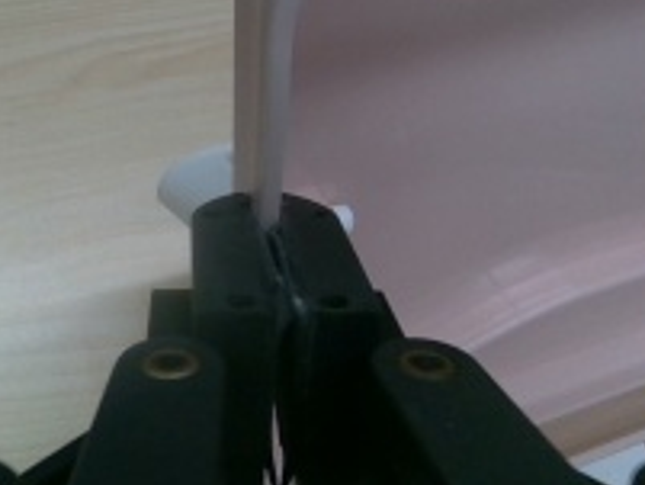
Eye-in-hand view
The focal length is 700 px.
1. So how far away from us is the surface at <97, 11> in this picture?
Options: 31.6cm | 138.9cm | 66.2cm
31.6cm
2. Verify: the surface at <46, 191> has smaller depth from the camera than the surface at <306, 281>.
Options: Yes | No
No
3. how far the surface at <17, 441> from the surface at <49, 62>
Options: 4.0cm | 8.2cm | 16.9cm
16.9cm
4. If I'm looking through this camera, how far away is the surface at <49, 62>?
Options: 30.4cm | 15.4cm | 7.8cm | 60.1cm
30.4cm
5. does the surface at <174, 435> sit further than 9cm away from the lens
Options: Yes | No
No
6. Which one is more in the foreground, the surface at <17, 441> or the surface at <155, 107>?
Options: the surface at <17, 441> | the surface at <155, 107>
the surface at <17, 441>
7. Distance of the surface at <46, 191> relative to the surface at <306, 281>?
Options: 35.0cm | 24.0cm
24.0cm
